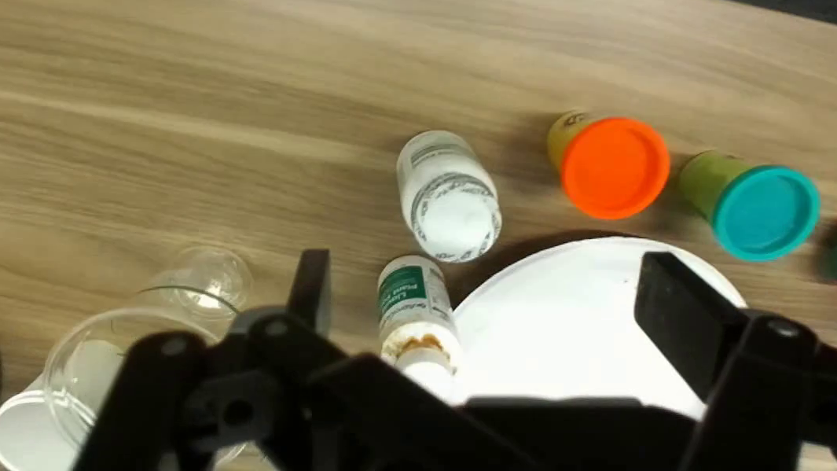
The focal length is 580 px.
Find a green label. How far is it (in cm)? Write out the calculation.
Location: (401, 287)
Opposite edges: (379, 297), (423, 278)
Apparent span = √((423 − 379)² + (297 − 278)²) = 48 px
Physical span ≈ 2.8 cm
Depth = focal length × physical span / apparent span = 580 × 2.8 / 48 = 33.8 cm
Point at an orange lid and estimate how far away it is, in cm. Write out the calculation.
Location: (614, 171)
Opposite edges: (576, 205), (653, 129)
Apparent span = √((653 − 576)² + (205 − 129)²) = 108 px
Physical span ≈ 5.0 cm
Depth = focal length × physical span / apparent span = 580 × 5.0 / 108 = 26.9 cm
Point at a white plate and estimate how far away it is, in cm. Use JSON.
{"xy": [558, 344], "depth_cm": 37.3}
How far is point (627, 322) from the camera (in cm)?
37.1
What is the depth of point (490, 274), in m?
0.361
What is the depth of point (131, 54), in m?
0.315
